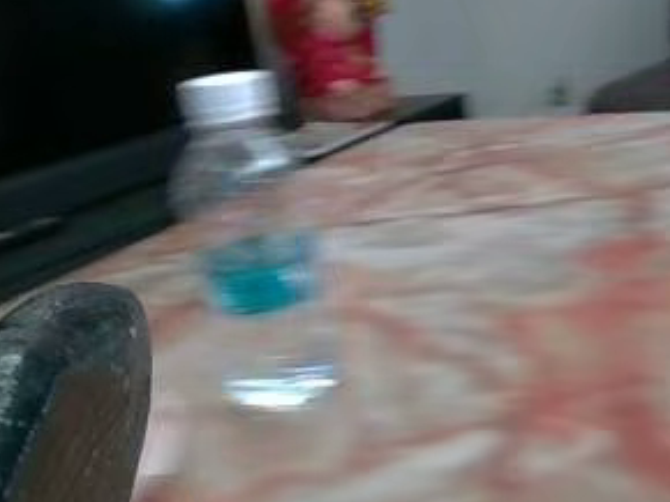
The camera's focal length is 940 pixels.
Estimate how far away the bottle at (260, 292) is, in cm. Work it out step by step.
True size ≈ 14.0 cm
Endpoints: (209, 78), (289, 408)
Size in pixels = √((289 − 209)² + (408 − 78)²) = 340 px
Distance = focal length × true size ÷ size in pixels = 940 × 14.0 ÷ 340 = 38.7 cm
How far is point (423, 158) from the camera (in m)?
0.843
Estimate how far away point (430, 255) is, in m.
0.577
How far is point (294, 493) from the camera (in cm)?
34.6
